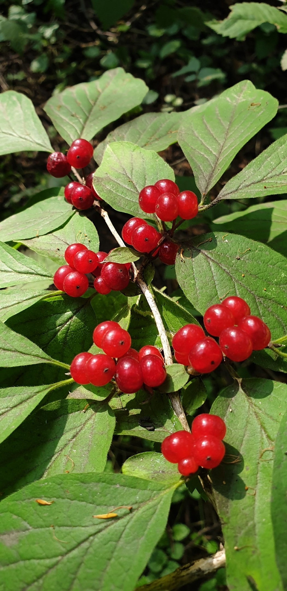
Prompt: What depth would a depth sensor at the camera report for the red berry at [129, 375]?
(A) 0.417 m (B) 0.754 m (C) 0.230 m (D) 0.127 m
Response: D

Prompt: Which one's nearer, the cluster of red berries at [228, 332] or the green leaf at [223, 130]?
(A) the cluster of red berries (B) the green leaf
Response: A

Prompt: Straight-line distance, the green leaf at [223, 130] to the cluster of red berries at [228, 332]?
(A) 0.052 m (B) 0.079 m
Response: B

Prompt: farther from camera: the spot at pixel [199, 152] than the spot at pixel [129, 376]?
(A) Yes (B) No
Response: A

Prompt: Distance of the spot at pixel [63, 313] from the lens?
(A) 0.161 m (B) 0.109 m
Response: A

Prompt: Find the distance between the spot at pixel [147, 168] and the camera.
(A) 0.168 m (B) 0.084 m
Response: A

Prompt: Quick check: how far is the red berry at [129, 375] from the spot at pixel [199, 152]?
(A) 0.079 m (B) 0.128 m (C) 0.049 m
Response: A

